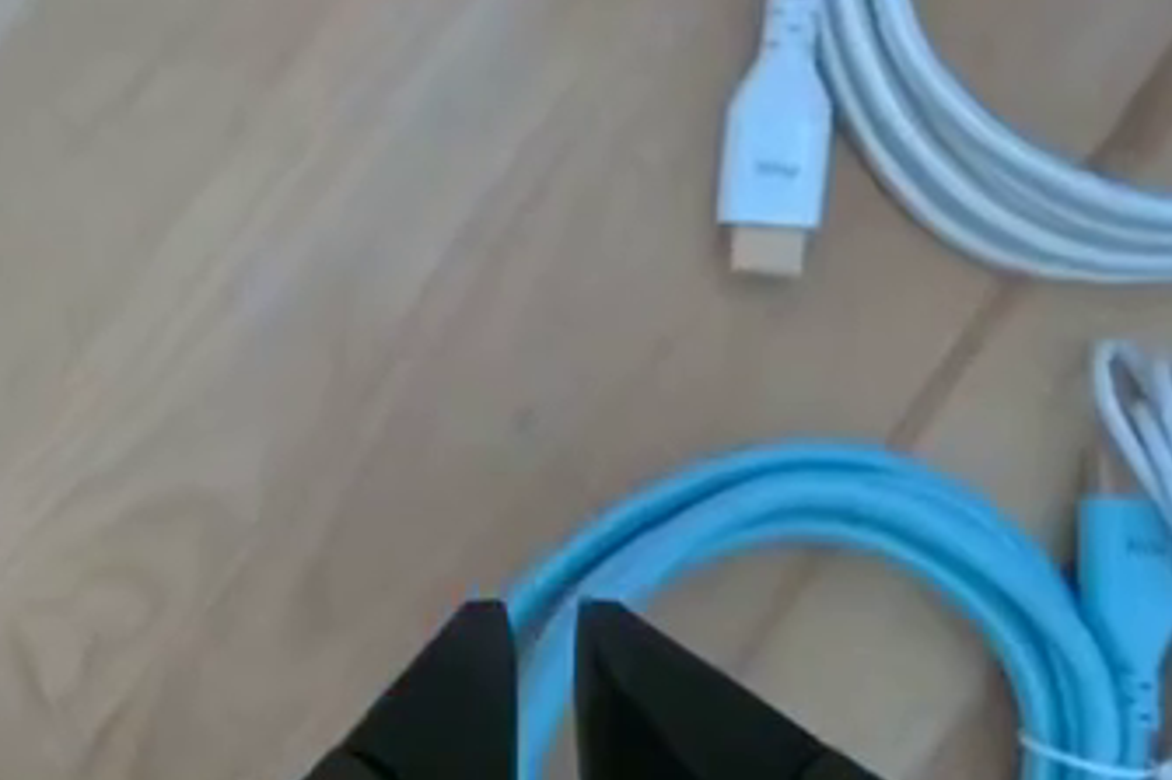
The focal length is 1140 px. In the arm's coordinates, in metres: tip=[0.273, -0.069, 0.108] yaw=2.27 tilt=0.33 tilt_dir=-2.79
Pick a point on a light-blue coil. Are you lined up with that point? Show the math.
Light-blue coil: at (841, 557)
Going straight down, the gripper lands at: (418, 514)
Gap right in the image ≈ 0.086 m
Gap up in the image ≈ -0.010 m
Image right, in the arm's axes = (cos(yaw), sin(yaw)) = (cos(2.27), sin(2.27)) = (-0.644, 0.765)
Image up, in the arm's axes = (-sin(yaw), cos(yaw)) = (-0.765, -0.644)
Move = gap right × image right + gap up × image up = 0.086 × (-0.644, 0.765) + (-0.010) × (-0.765, -0.644) = (-0.048, 0.072) m
Goal = tip + move = (0.273, -0.069) + (-0.048, 0.072) = (0.225, 0.003) m
Distance to move = √((-0.048)² + 0.072²) = 0.087 m
Lined up (within 0.02 m)? 0.087 ≥ 0.02, so no
